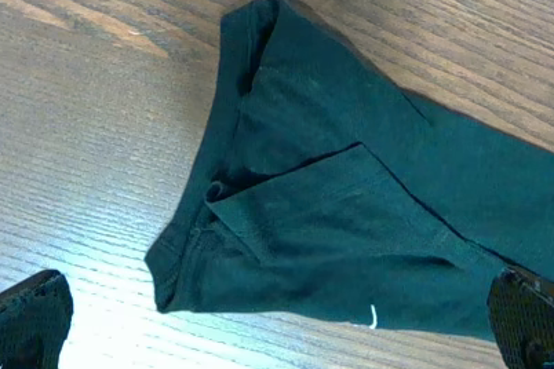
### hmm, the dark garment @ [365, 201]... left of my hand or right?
right

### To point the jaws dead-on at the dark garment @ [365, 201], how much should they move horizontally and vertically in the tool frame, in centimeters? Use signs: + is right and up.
5.5, -9.6

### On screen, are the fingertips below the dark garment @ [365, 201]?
yes

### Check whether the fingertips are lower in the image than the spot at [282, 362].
no

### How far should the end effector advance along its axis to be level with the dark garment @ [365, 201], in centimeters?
17.3

